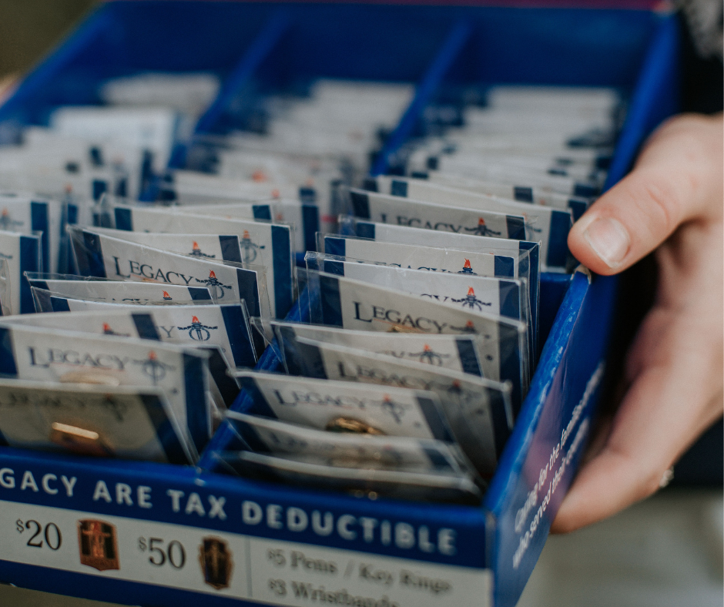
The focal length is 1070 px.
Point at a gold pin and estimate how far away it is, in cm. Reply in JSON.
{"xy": [78, 440], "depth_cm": 27.0}
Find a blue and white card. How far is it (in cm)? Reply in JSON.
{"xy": [346, 446], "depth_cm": 25.3}
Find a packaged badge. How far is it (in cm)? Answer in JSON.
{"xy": [354, 478], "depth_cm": 24.9}
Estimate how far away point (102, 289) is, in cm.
30.1
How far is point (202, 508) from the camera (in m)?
0.26
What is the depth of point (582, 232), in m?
0.32
